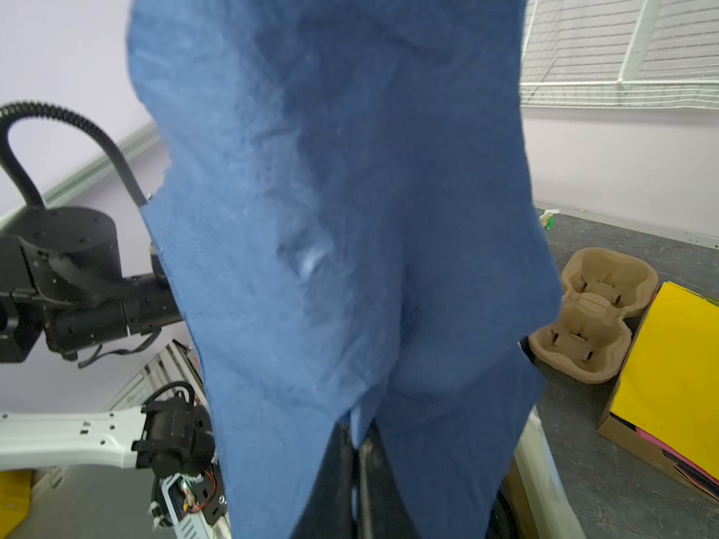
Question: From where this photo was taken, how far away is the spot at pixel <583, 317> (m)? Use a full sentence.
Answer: Measured from the camera, the spot at pixel <583, 317> is 0.444 m away.

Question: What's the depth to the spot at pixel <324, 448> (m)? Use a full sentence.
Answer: From the lens, the spot at pixel <324, 448> is about 0.089 m away.

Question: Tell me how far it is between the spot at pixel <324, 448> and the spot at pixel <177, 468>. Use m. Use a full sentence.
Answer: The vector from the spot at pixel <324, 448> to the spot at pixel <177, 468> has a length of 0.497 m.

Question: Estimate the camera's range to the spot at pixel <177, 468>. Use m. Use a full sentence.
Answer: The spot at pixel <177, 468> sits 0.448 m from the camera.

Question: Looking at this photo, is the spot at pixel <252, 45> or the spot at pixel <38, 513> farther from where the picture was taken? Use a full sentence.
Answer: Between the spot at pixel <252, 45> and the spot at pixel <38, 513>, the one lying at greater depth is the spot at pixel <38, 513>.

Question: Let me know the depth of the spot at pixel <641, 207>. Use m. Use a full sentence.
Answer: In camera coordinates, the spot at pixel <641, 207> has a depth of 0.558 m.

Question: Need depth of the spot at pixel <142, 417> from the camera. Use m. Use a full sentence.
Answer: The camera sees the spot at pixel <142, 417> at a depth of 0.439 m.

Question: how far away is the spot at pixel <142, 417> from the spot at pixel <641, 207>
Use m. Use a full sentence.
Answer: The spot at pixel <641, 207> and the spot at pixel <142, 417> sit about 0.890 m from each other.

